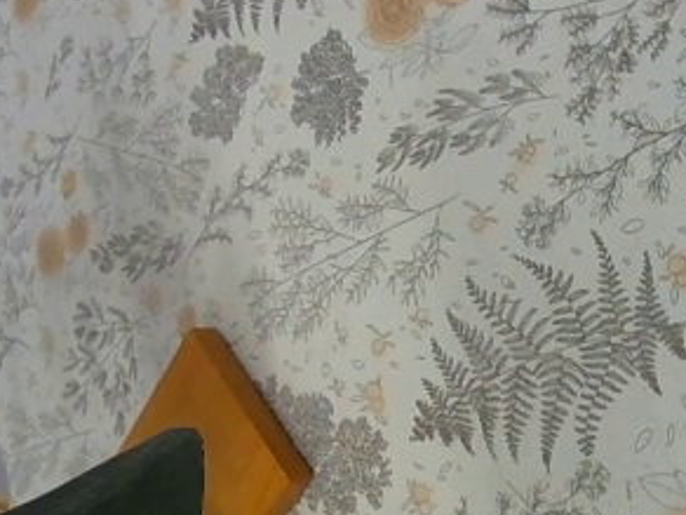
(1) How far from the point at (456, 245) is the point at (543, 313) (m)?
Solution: 0.061 meters.
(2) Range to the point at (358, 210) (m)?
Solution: 0.505 meters.
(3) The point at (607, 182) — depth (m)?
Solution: 0.399 meters.
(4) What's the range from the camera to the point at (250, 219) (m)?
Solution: 0.567 meters.
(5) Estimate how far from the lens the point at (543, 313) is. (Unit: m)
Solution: 0.418 meters.
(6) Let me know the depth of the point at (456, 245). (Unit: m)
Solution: 0.457 meters.
